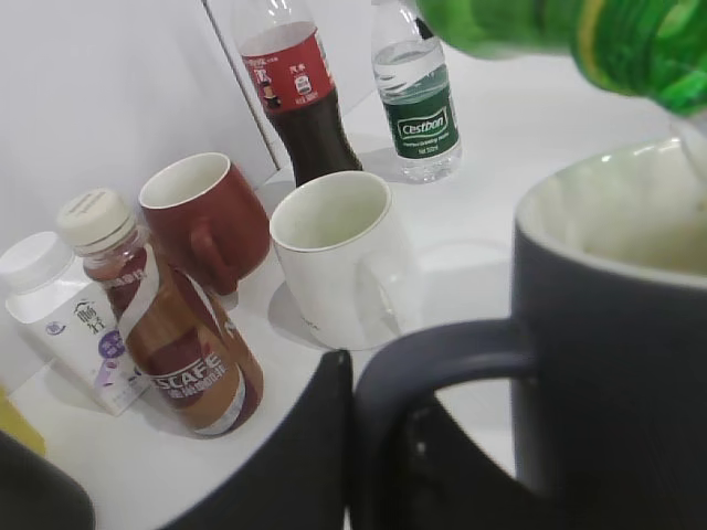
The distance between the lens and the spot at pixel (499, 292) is 14.3 inches.
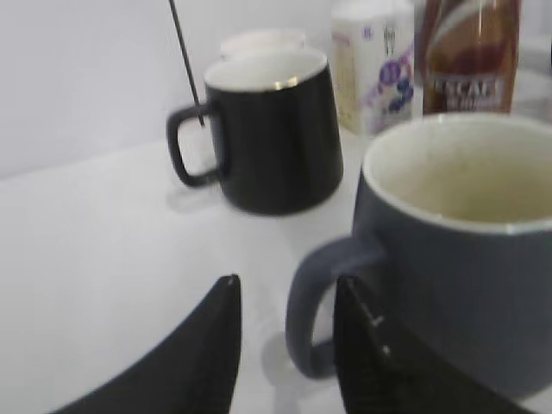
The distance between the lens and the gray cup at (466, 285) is 5.1 inches.
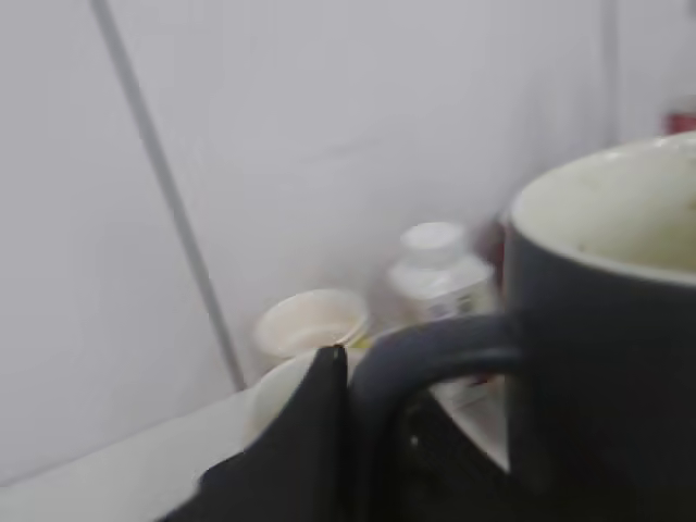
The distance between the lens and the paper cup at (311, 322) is 14.7 inches.
